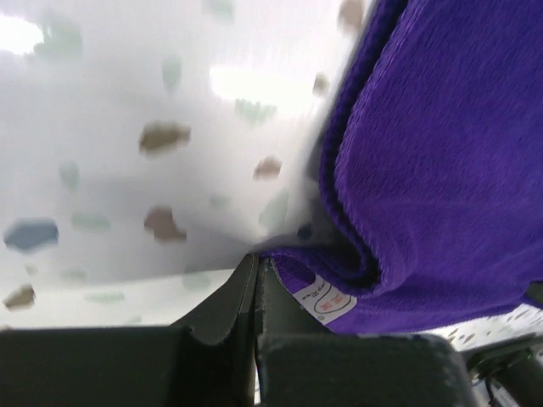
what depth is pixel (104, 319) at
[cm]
About 14.2 centimetres

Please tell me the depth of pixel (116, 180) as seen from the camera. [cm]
About 10.3 centimetres

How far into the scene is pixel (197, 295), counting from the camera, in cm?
About 15.4 centimetres

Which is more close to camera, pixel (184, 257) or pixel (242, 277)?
Pixel (242, 277)

